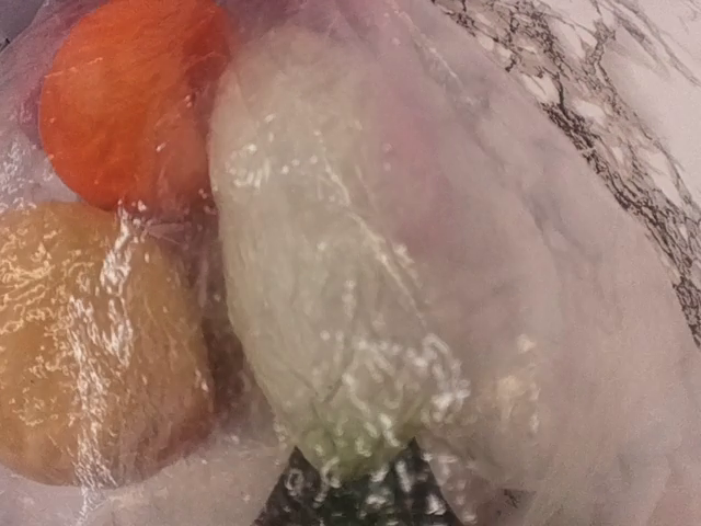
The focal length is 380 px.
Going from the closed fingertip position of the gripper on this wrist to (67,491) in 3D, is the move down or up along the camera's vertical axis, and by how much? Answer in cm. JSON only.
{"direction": "down", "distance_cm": 3.6}

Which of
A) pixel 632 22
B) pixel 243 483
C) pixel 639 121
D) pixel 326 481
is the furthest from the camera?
pixel 632 22

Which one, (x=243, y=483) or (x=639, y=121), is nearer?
(x=243, y=483)

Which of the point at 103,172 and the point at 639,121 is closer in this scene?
the point at 103,172

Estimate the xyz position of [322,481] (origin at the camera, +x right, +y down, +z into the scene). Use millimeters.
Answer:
(-4, 47, 70)

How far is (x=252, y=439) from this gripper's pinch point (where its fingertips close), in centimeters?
3.0

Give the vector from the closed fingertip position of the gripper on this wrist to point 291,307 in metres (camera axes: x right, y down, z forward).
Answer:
(-0.015, -0.039, 0.010)

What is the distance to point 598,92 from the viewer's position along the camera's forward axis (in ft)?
0.433

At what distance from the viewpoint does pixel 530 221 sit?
0.116m

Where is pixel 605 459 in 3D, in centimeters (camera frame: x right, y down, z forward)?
(8.1, 6.1, 8.5)

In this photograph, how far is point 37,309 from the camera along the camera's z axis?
78 mm

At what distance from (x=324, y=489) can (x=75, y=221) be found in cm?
9.5

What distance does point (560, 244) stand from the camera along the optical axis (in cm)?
11.2

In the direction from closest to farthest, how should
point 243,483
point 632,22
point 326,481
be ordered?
point 326,481
point 243,483
point 632,22

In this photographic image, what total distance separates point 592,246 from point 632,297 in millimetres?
23

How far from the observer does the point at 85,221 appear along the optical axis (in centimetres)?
9.0

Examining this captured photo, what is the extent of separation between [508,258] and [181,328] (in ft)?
0.327

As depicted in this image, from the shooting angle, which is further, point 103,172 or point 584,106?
point 584,106

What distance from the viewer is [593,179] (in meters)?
0.118

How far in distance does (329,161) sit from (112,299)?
0.079m

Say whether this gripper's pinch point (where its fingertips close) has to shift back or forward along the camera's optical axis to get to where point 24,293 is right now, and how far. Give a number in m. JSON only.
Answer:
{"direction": "back", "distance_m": 0.017}

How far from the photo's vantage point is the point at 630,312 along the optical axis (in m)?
0.099

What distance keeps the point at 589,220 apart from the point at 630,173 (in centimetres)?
3.4

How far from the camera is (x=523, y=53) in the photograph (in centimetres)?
14.5

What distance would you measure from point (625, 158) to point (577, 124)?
0.025 m

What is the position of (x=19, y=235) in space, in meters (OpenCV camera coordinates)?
(-0.093, -0.007, 0.082)

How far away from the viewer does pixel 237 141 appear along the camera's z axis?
0.389 feet
